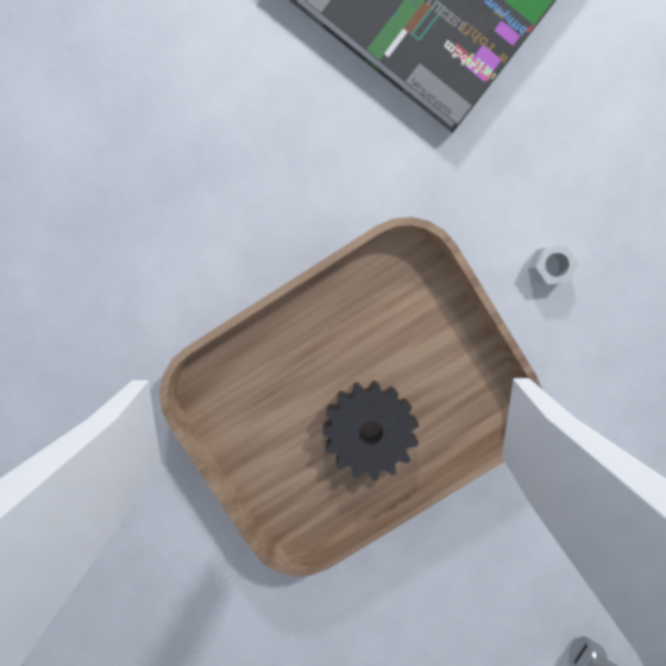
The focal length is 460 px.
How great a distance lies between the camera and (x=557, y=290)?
0.25m

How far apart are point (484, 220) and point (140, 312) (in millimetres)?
193

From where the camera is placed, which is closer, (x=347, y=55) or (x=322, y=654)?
(x=347, y=55)

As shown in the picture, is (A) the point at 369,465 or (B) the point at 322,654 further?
(B) the point at 322,654

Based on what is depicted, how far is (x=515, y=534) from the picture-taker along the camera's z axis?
256 millimetres

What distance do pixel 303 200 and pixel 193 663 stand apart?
0.884ft

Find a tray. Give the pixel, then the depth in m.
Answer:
(319, 351), 0.247 m

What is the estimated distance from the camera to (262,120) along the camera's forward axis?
0.24 m

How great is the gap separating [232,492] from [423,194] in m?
0.19

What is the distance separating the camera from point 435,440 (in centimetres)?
25.0

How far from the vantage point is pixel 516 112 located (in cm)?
24.2

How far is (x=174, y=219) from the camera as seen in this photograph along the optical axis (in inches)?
9.68

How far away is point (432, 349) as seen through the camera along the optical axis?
0.810 feet

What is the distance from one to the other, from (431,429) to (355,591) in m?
0.10

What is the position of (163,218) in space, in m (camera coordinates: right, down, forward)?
(-0.092, -0.062, 0.246)

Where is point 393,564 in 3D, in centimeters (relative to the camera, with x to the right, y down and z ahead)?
(3.4, 13.1, 25.8)

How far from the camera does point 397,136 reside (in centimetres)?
24.3

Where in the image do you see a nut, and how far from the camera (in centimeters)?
[564,262], 24.2 centimeters

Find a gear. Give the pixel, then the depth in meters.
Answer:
(375, 446), 0.236 meters
